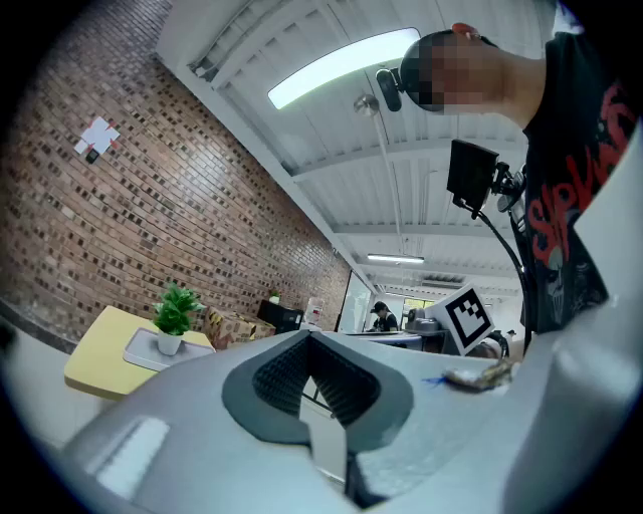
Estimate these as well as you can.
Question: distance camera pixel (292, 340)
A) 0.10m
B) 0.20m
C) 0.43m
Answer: A

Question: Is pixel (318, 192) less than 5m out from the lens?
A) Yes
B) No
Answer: A

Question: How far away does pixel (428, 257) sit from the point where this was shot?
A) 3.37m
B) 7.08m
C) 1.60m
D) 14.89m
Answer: A

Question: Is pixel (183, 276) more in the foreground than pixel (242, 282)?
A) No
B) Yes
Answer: B

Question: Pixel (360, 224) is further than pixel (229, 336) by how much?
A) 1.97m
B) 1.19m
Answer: A

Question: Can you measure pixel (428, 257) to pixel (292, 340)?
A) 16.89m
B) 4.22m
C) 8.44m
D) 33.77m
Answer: B

